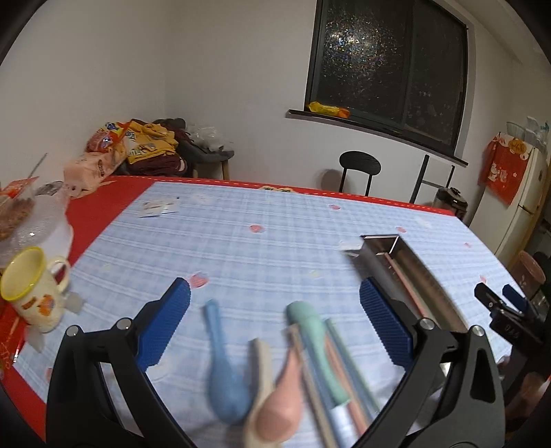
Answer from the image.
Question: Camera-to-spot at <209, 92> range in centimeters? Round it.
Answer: 105

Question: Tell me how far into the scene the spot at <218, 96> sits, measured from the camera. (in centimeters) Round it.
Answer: 107

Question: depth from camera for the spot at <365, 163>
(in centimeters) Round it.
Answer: 109

